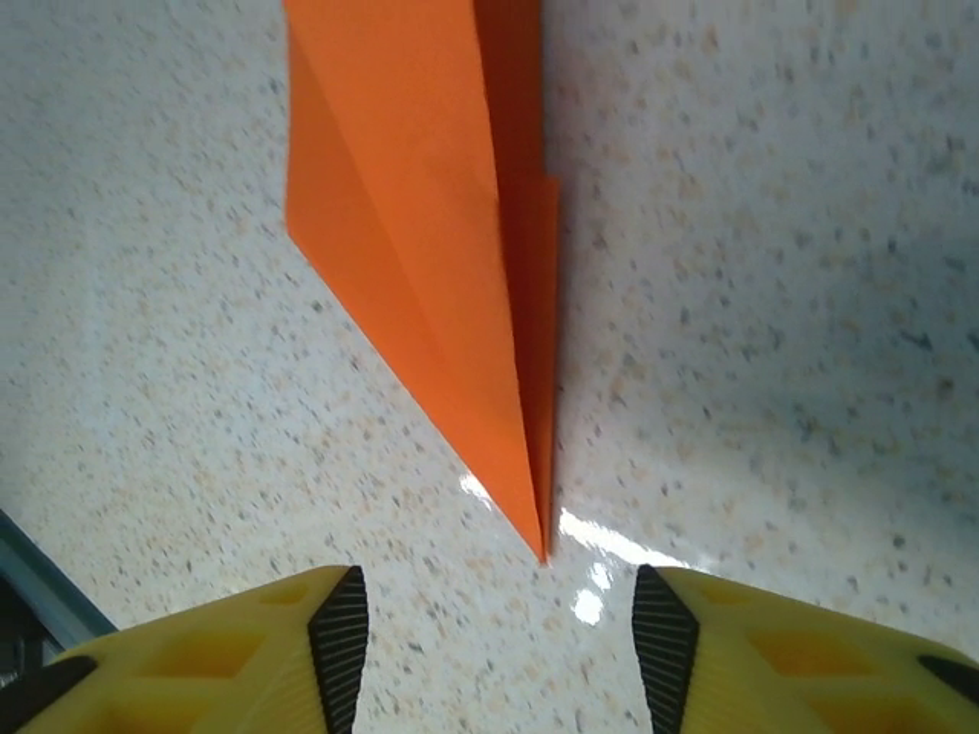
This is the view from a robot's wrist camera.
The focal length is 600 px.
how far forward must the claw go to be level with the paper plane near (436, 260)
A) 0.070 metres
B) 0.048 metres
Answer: A
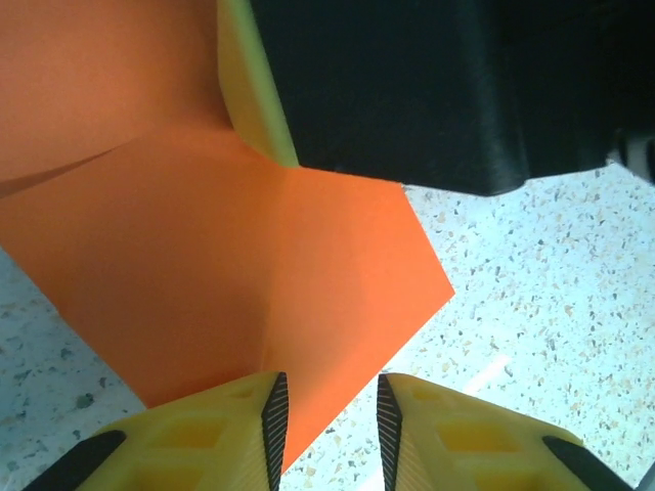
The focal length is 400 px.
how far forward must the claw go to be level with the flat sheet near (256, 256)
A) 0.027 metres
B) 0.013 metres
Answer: A
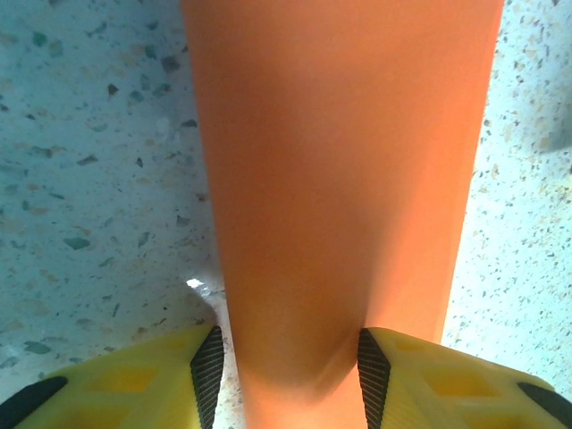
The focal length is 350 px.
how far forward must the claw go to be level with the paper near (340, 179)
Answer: 0.013 metres.
